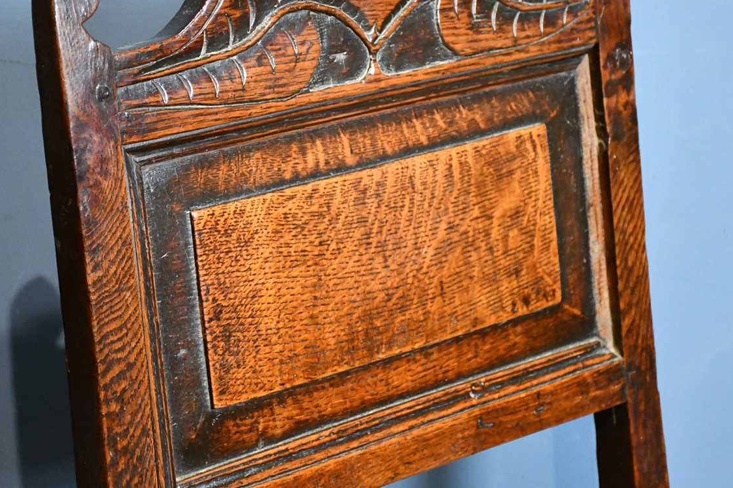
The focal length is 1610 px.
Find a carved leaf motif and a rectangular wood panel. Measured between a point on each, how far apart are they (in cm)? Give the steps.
Carved leaf motif: at (263, 67), depth ~ 118.8 cm
Rectangular wood panel: at (373, 261), depth ~ 124.3 cm
Difference in the image plane ~ 16.9 cm
Depth difference = 124.3 - 118.8 = 5.5 cm
Total distance = sqrt(difference in the image plane**2 + depth difference**2) = sqrt(16.9**2 + 5.5**2) = 17.8 cm
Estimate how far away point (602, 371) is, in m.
1.38
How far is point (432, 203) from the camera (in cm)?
127.1
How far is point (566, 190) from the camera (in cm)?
136.9
